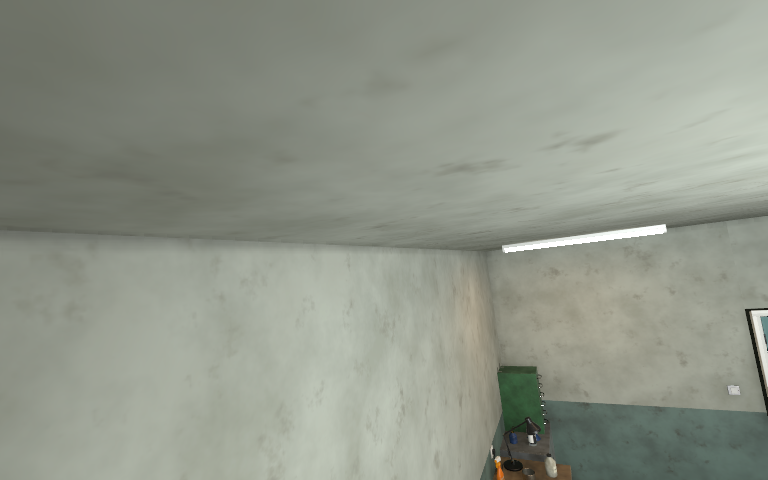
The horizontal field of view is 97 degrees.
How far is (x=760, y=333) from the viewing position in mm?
3102

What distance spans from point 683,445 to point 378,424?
3816mm

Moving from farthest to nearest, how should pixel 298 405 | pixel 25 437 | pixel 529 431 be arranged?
pixel 529 431, pixel 298 405, pixel 25 437

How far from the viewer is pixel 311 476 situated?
3.442ft

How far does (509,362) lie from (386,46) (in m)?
4.532

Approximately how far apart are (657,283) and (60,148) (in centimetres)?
453.9

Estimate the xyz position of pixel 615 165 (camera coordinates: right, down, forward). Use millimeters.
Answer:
(383, -123, 563)

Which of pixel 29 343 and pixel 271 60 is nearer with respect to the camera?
pixel 271 60

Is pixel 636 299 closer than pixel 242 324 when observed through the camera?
No

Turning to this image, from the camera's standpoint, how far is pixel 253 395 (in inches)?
35.56

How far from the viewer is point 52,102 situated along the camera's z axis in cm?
22.1

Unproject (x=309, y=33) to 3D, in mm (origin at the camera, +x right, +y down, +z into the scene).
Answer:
(-41, -113, 186)

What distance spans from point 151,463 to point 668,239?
4.453 m

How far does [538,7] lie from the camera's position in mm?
186

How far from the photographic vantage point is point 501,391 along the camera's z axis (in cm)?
379.7

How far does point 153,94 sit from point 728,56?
1.371 ft

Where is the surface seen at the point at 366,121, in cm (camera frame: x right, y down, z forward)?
(-1.5, -10.4, 29.9)

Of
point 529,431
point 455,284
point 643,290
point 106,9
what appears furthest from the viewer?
point 643,290

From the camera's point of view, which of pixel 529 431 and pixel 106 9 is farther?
pixel 529 431

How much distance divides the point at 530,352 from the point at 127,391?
420.4cm

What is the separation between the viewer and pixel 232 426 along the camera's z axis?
0.836 metres

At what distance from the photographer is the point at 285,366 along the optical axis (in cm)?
101.9

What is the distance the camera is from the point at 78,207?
458 mm
